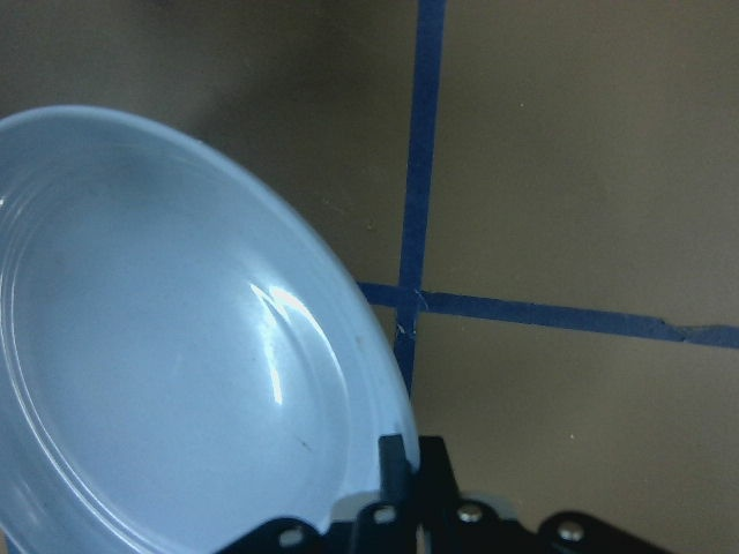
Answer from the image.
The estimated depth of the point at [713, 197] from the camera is 201mm.
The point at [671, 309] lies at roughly 217mm from the camera.
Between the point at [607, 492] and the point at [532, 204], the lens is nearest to the point at [532, 204].
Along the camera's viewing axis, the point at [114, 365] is 186mm out.
